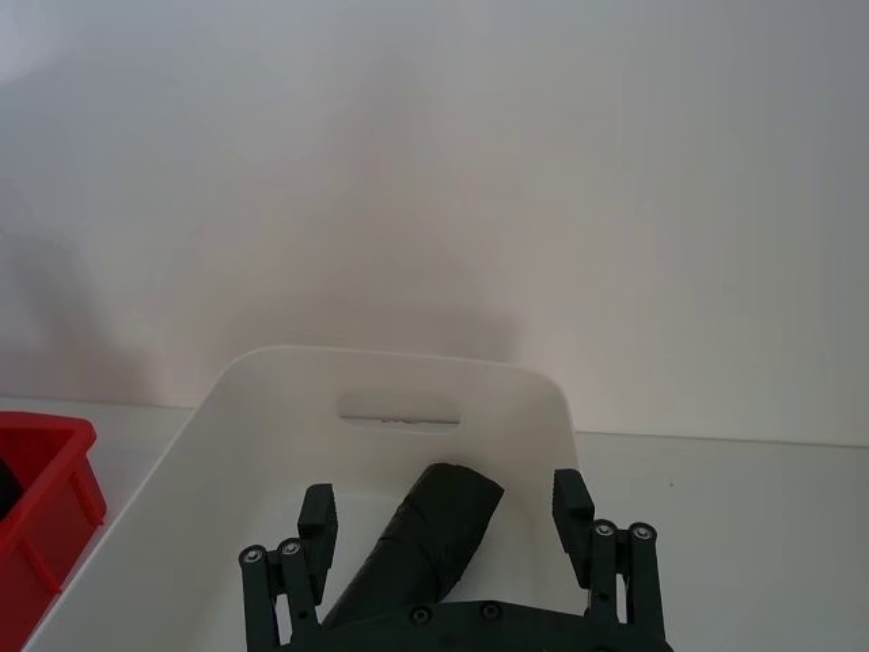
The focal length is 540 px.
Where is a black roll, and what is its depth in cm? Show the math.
Location: (424, 550)
Edge pixels: (380, 535), (453, 583)
Span in pixels = √((453 - 380)² + (583 - 535)²) = 87 px
True span ≈ 4.8 cm
Distance = focal length · true span / span in pixels = 540 · 4.8 / 87 = 29.8 cm
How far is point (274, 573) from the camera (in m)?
0.138
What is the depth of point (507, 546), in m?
0.330
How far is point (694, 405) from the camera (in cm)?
42.2
